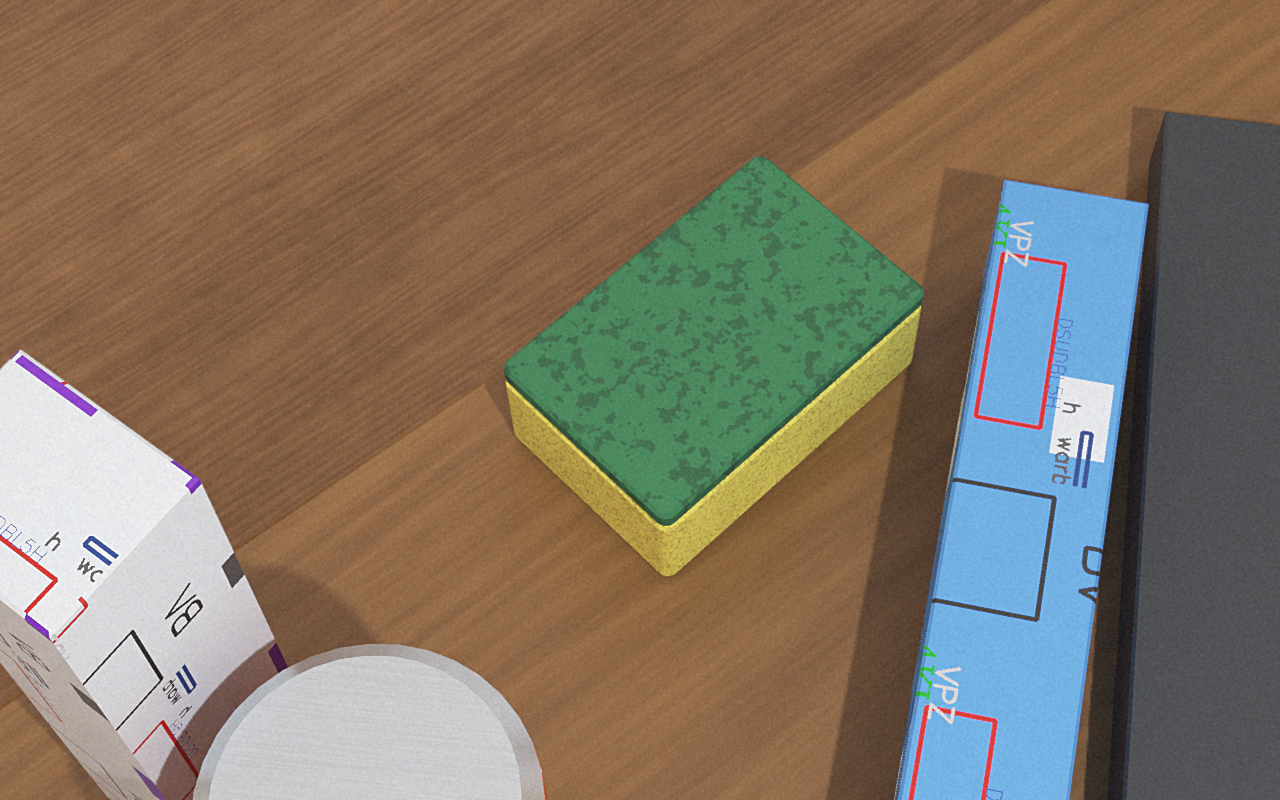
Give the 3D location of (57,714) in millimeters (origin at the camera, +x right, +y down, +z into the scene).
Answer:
(-122, 66, 448)

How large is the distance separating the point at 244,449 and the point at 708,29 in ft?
1.582

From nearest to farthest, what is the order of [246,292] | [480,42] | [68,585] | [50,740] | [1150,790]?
[68,585], [1150,790], [50,740], [246,292], [480,42]

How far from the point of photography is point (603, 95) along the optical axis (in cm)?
161.2

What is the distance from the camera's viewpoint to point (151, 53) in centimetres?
164.2

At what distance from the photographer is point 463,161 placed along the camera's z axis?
1.587m

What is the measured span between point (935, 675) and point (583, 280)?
106.9cm

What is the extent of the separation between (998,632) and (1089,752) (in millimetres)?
56

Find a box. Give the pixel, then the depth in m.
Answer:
[118,592], 0.372 m

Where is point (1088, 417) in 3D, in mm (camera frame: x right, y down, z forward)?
(107, 4, 512)

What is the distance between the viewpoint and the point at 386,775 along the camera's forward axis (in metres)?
0.397

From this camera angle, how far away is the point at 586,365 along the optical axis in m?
0.534

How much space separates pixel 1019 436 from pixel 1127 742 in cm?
7.5

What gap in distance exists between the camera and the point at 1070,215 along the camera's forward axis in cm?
53.9

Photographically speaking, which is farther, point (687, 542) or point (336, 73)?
point (336, 73)

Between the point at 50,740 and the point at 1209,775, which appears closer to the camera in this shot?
the point at 1209,775

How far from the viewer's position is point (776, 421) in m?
0.525

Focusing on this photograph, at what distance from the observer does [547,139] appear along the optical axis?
1.594m
